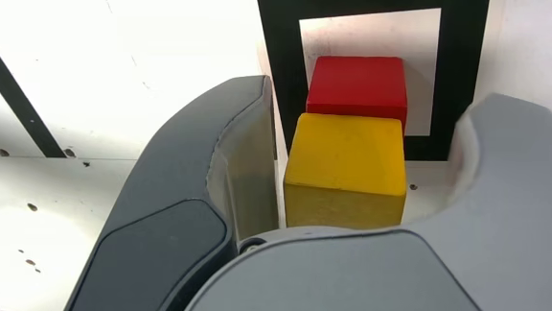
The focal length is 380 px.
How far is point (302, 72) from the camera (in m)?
0.19
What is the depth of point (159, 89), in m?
0.22
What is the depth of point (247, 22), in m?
0.18
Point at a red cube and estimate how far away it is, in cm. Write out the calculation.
Location: (356, 86)
Endpoints: (313, 76), (405, 96)
Size in the image = √((405 − 313)² + (96 − 76)²) = 94 px
True size ≈ 4.1 cm
Depth = focal length × true size / size in the image = 380 × 4.1 / 94 = 16.6 cm
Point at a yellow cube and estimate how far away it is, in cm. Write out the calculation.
Location: (345, 179)
Endpoints: (287, 169), (405, 174)
Size in the image = √((405 − 287)² + (174 − 169)²) = 118 px
True size ≈ 3.9 cm
Depth = focal length × true size / size in the image = 380 × 3.9 / 118 = 12.6 cm
